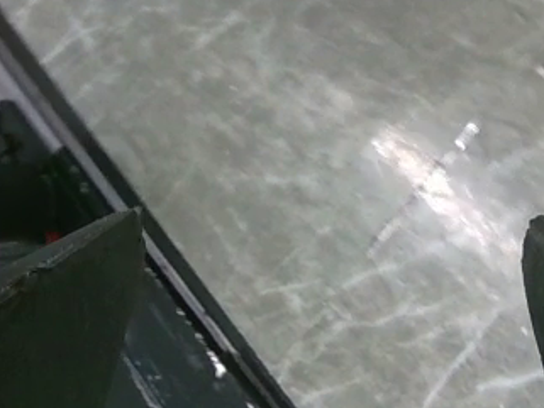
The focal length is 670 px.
- farther from lens, the surface at <136, 131> or the surface at <424, 66>: the surface at <136, 131>
- the surface at <534, 9> z-depth: 33.3cm
- the surface at <487, 197> z-depth: 35.4cm
- lens-to-surface at <105, 77> distance: 53.6cm
- Euclidean distance the surface at <102, 242> to the surface at <136, 131>: 39.5cm
